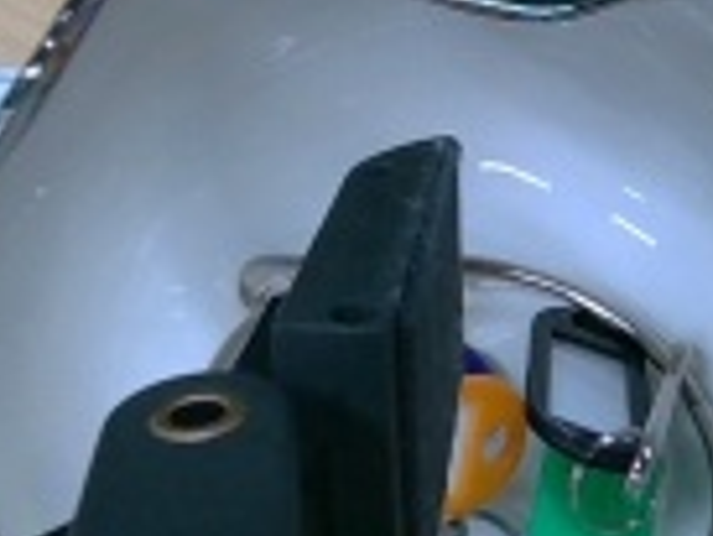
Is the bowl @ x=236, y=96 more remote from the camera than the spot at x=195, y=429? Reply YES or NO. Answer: YES.
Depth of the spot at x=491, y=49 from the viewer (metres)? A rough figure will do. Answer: 0.18 metres.
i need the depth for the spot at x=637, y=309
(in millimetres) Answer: 186 millimetres.
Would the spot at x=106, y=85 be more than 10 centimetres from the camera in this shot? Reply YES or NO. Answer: YES.
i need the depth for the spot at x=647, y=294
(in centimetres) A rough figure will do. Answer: 18 centimetres.
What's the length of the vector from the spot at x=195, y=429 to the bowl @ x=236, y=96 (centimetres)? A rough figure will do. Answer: 12 centimetres.
